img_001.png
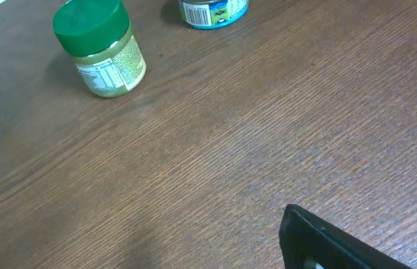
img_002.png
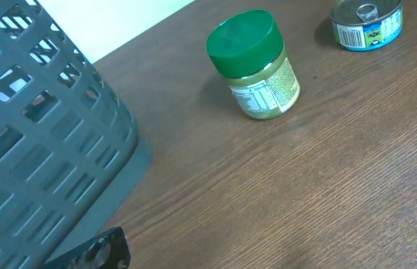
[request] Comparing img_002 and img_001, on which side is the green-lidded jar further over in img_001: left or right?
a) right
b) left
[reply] b
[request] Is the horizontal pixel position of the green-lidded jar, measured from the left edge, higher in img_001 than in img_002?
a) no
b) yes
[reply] a
